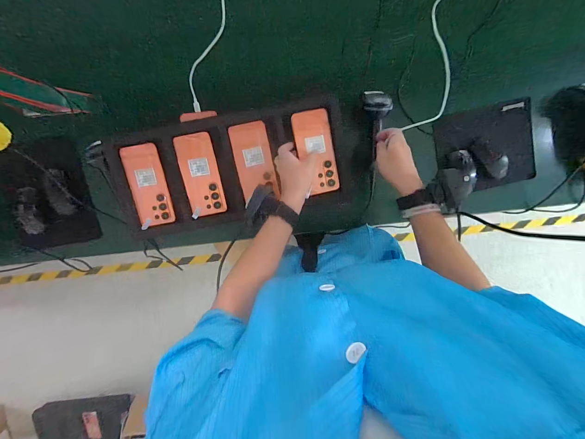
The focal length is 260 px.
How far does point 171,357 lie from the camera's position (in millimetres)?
310

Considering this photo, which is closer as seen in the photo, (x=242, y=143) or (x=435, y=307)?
(x=435, y=307)

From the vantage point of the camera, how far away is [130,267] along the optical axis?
1.411 meters

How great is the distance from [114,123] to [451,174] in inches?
30.36

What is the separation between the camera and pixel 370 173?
2.037 feet

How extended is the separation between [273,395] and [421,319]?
164mm

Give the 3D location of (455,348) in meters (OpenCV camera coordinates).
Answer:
(0.144, 0.115, 0.233)

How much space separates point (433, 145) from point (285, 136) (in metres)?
0.365

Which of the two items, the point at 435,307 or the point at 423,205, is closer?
the point at 435,307

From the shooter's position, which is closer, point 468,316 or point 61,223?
point 468,316

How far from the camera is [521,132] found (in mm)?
653

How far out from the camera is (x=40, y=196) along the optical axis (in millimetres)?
621

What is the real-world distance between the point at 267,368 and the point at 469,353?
0.603 ft

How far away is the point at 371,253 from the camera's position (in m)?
0.517

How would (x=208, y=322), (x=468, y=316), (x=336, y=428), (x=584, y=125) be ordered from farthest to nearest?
(x=584, y=125) → (x=208, y=322) → (x=468, y=316) → (x=336, y=428)

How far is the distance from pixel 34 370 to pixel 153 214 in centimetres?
172.4

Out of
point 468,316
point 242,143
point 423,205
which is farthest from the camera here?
point 242,143

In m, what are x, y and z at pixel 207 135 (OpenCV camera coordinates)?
(-0.175, -0.172, 0.539)

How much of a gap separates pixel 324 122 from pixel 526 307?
0.438 meters

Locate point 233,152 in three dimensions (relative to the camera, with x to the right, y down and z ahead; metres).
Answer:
(-0.124, -0.140, 0.550)

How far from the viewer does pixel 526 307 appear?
279mm

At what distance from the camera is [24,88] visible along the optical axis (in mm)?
519

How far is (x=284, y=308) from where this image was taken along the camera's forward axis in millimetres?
323
